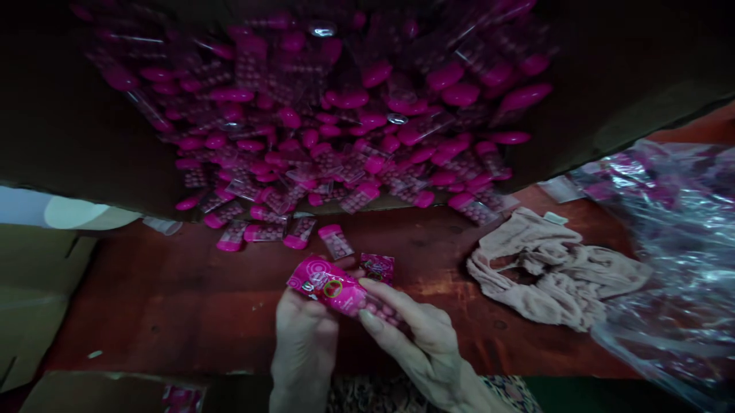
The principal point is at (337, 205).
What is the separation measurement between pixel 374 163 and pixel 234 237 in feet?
0.938

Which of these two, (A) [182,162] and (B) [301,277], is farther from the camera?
(A) [182,162]

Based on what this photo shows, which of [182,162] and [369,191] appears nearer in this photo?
[369,191]

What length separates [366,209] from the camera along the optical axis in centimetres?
31.5

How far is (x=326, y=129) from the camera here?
291 millimetres

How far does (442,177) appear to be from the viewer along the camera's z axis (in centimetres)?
27.8

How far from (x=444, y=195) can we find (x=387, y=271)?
19.0cm

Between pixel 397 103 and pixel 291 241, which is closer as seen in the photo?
pixel 397 103

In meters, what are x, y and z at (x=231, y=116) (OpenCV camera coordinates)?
(-0.142, -0.158, 0.243)

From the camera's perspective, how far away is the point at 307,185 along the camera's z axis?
0.963 feet

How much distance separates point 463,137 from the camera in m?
0.255

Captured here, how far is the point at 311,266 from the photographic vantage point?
16.8cm

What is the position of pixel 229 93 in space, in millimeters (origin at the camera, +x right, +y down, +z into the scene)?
(-148, -204, 248)

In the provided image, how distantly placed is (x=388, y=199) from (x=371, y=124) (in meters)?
0.159

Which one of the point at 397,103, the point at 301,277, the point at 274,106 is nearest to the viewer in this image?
the point at 301,277

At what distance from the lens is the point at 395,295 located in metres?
0.148

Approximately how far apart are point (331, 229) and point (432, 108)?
280 millimetres

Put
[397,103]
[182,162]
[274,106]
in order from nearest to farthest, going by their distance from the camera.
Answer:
[397,103] < [274,106] < [182,162]

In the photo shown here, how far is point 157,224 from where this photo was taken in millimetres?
350

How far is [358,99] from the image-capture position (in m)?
0.254

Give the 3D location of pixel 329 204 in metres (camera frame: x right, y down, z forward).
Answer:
(-0.013, -0.002, 0.320)

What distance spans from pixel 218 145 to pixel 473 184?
0.403 metres

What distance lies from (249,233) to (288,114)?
258 millimetres
